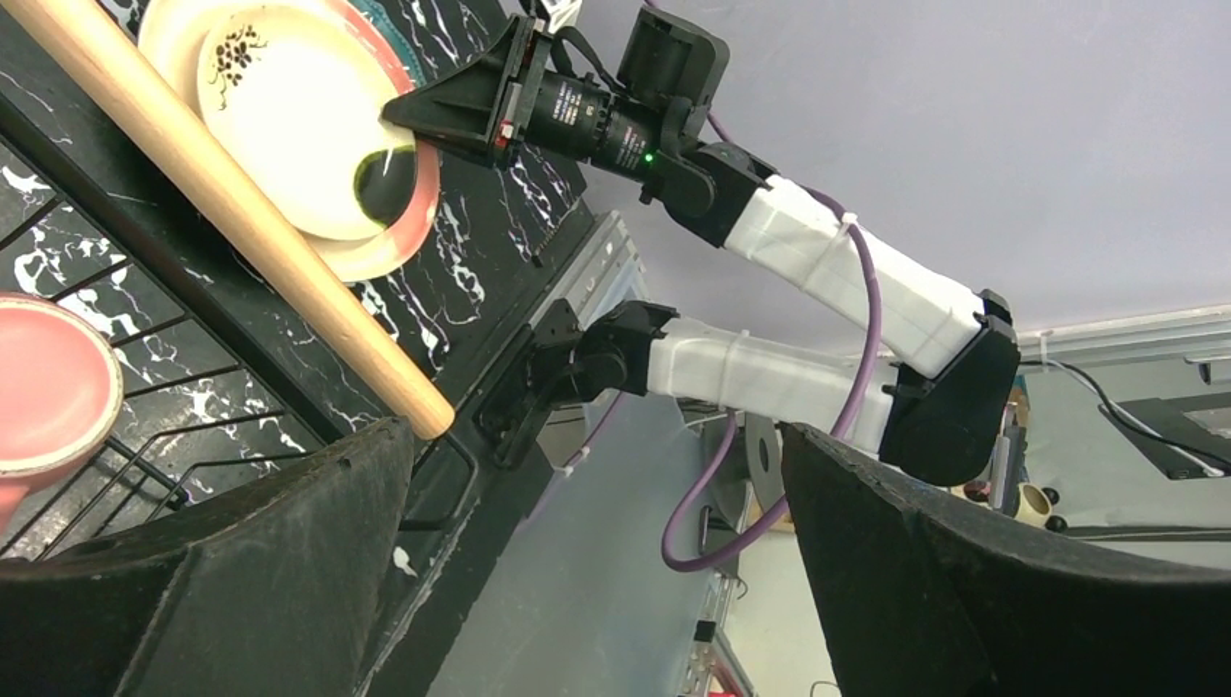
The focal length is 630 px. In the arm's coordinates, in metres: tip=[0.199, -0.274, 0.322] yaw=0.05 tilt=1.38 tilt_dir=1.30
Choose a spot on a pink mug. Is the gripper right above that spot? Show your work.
Pink mug: at (61, 384)
Spot straight below the gripper: (58, 493)
Error right in the image: about -0.048 m
Error up in the image: about 0.024 m
Image right, in the arm's axes = (cos(yaw), sin(yaw)) = (cos(0.05), sin(0.05)) = (0.999, 0.050)
Image up, in the arm's axes = (-sin(yaw), cos(yaw)) = (-0.050, 0.999)
Move = error right * image right + error up * image up = -0.048 * (0.999, 0.050) + 0.024 * (-0.050, 0.999) = (-0.049, 0.022) m
Goal = tip + move = (0.199, -0.274) + (-0.049, 0.022) = (0.150, -0.252) m
Distance to move = sqrt((-0.049)^2 + 0.022^2) = 0.054 m
Lined up (within 0.02 m)? 0.054 >= 0.02, so no
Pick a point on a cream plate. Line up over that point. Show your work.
Cream plate: at (296, 90)
Spot straight below the gripper: (58, 493)
Error right in the image: about 0.052 m
Error up in the image: about 0.260 m
Image right, in the arm's axes = (cos(yaw), sin(yaw)) = (cos(0.05), sin(0.05)) = (0.999, 0.050)
Image up, in the arm's axes = (-sin(yaw), cos(yaw)) = (-0.050, 0.999)
Move = error right * image right + error up * image up = 0.052 * (0.999, 0.050) + 0.260 * (-0.050, 0.999) = (0.039, 0.262) m
Goal = tip + move = (0.199, -0.274) + (0.039, 0.262) = (0.238, -0.012) m
Distance to move = sqrt(0.039^2 + 0.262^2) = 0.265 m
Lined up before moving (within 0.02 m)? 0.265 >= 0.02, so no
